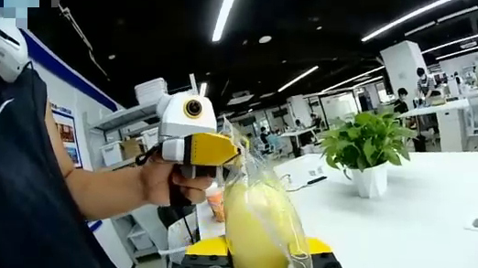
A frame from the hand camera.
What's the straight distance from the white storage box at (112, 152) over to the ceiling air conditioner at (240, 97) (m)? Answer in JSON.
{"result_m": 4.336}
